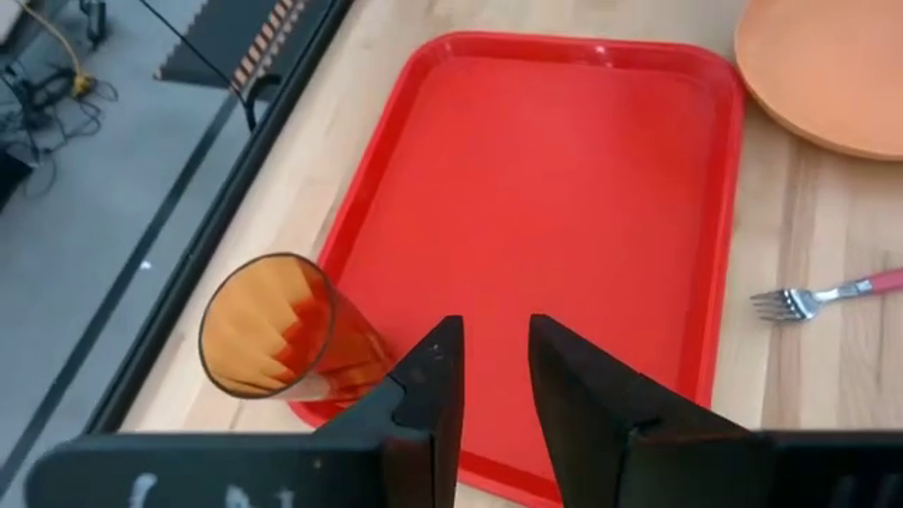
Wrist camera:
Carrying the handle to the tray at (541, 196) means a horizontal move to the left in the frame.
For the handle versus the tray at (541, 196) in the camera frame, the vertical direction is down.
